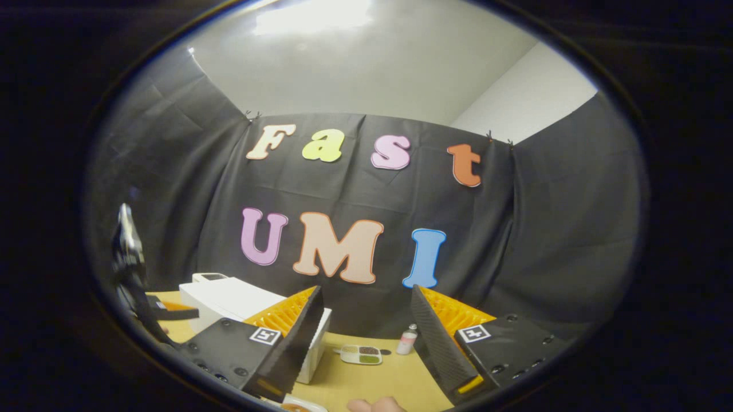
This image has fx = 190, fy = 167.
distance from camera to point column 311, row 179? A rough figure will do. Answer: about 35 in
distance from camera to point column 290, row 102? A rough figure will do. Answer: about 81 in
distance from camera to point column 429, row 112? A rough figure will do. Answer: about 84 in
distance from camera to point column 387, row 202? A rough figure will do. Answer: about 33 in
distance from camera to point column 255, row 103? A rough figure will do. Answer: about 76 in
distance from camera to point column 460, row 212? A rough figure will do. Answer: about 32 in
